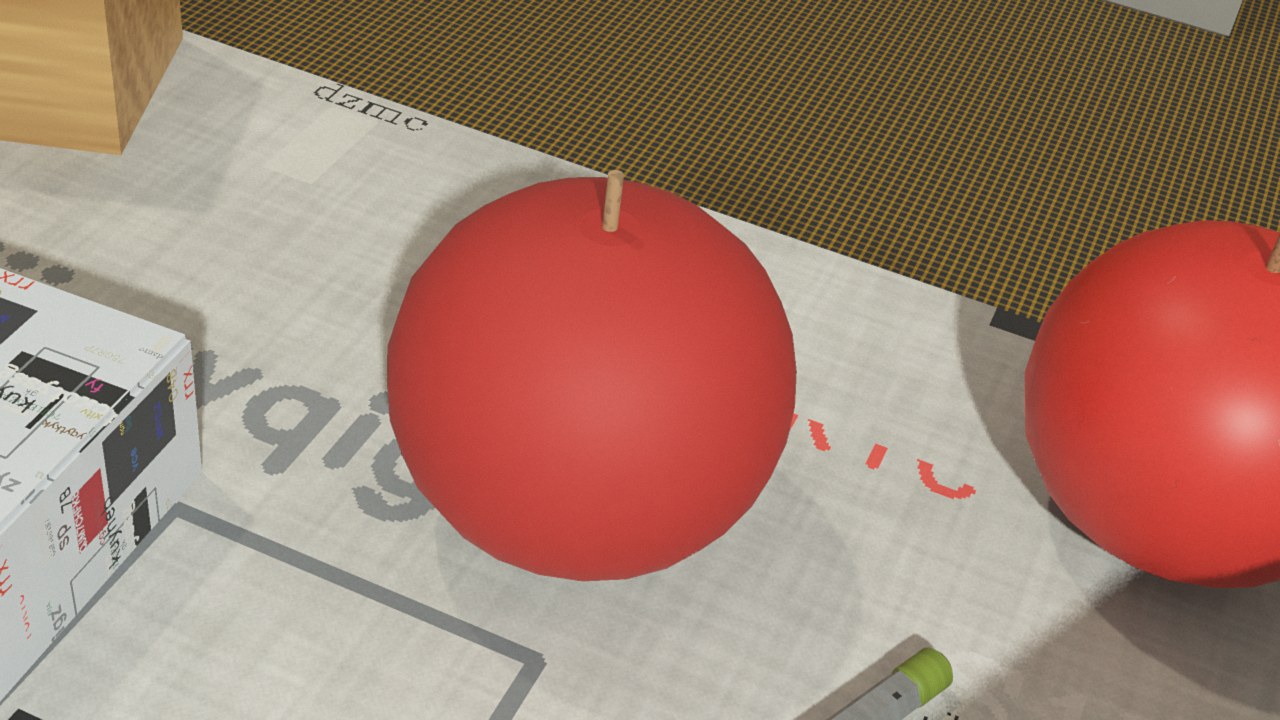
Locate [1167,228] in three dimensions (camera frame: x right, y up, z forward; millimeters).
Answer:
(94, 24, 303)

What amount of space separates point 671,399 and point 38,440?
0.328 feet

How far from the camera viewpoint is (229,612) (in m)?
0.286

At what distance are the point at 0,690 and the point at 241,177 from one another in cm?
14.6

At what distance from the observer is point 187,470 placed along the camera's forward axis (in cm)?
30.4

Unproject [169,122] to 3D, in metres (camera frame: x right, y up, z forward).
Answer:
(-0.109, 0.055, 0.392)

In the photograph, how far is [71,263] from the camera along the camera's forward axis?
0.350 m

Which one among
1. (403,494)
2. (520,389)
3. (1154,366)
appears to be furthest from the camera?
(403,494)

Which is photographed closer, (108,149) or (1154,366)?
(1154,366)

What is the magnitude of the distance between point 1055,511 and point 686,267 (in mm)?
103

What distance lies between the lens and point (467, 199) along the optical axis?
38.2cm

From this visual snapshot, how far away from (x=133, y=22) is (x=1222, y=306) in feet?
0.788

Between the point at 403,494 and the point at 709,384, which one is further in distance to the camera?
the point at 403,494

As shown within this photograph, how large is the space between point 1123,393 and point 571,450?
9.5cm

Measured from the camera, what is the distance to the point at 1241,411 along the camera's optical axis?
27.4 centimetres

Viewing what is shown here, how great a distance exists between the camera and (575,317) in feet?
0.851

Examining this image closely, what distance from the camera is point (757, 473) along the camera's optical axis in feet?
0.909

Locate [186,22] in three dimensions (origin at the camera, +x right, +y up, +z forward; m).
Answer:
(-0.457, 0.340, 1.705)

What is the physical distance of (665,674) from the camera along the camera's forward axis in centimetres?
28.6

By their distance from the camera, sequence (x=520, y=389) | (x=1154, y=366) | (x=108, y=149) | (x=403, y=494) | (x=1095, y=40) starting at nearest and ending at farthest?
(x=520, y=389), (x=1154, y=366), (x=403, y=494), (x=108, y=149), (x=1095, y=40)

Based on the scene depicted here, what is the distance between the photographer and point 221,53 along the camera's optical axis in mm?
417

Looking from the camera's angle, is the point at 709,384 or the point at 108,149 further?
the point at 108,149

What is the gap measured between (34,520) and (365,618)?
0.189ft
